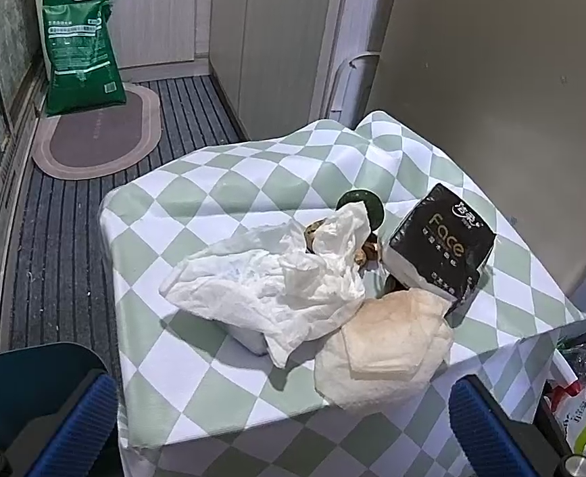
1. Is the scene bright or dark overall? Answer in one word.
Bright
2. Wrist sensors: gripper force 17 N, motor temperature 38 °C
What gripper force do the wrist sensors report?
The gripper force is 17 N.
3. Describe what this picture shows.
Crumpled tissues, a black and white box with writing on it and a few other small items sit on a green-and-white checked cloth, with a green bag and an oval mat on the floor behind.
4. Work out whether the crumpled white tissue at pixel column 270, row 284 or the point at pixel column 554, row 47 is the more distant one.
the point at pixel column 554, row 47
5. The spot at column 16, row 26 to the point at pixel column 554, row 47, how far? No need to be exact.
135 cm
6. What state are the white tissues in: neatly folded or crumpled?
Crumpled
